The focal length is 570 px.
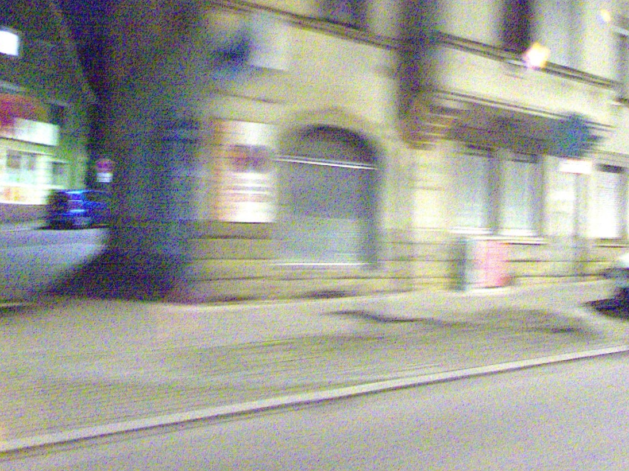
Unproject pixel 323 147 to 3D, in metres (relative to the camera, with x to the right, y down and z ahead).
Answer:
(0.16, -1.49, 9.85)

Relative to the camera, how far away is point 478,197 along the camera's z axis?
11667mm

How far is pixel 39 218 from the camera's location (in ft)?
83.6

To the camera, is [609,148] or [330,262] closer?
[330,262]

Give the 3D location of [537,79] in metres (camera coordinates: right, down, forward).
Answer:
(4.41, -2.96, 10.93)

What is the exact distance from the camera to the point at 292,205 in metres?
9.58

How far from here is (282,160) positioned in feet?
31.0

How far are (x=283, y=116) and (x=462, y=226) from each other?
4558 millimetres

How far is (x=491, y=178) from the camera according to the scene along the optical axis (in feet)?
38.2

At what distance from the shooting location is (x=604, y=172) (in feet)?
44.9

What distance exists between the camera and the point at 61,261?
12.3m

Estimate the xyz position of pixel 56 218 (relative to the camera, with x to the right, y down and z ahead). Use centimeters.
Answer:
(-1045, -68, 2311)

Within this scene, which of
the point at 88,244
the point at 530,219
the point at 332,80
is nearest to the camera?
the point at 332,80

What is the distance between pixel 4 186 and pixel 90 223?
491cm

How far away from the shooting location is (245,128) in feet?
28.6

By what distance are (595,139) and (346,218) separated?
6.20m

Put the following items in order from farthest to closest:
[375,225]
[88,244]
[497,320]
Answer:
1. [88,244]
2. [375,225]
3. [497,320]

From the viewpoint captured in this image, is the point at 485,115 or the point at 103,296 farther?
the point at 485,115

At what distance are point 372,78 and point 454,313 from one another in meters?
4.26

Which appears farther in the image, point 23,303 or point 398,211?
point 398,211

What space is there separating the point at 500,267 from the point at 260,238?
5.34 m

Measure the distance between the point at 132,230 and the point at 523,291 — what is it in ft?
26.6

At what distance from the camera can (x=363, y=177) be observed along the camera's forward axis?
1208cm
